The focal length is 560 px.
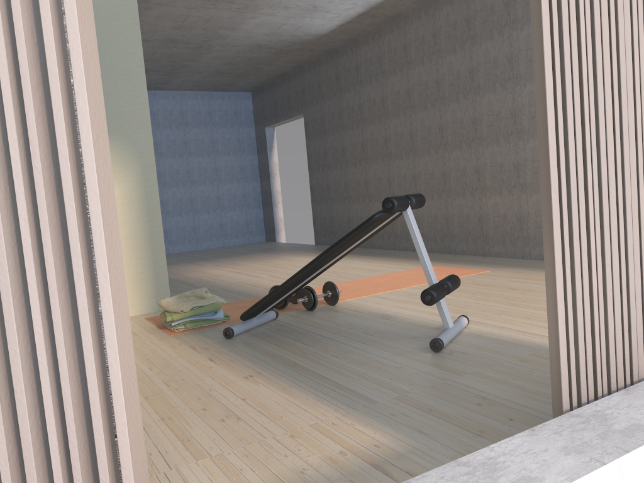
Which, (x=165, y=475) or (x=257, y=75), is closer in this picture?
(x=165, y=475)

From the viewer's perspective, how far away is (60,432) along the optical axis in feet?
2.46

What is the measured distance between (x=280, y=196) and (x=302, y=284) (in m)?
6.97

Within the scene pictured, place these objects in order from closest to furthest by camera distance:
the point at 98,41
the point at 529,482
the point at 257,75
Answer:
the point at 529,482, the point at 98,41, the point at 257,75

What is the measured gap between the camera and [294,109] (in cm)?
892

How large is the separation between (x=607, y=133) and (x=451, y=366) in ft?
4.44

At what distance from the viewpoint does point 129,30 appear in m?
4.14

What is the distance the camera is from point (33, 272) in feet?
2.35

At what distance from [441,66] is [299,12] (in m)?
1.64

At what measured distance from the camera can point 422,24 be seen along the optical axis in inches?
242

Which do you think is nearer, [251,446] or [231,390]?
[251,446]

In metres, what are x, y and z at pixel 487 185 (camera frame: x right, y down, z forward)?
(1.67, -0.56, 5.62)

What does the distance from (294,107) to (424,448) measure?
7.79m

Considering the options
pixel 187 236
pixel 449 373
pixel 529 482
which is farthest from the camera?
pixel 187 236

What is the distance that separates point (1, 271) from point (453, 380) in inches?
73.5

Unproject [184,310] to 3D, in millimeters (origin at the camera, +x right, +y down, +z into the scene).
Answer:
(-864, 433, 3508)

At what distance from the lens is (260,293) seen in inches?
186

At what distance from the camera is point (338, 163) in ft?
26.2

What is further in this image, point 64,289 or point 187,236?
point 187,236

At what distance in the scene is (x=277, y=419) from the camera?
6.57 feet

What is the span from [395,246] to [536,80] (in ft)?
19.1

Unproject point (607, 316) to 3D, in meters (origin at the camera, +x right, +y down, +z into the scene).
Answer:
(0.69, 0.18, 1.35)

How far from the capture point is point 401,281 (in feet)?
15.4
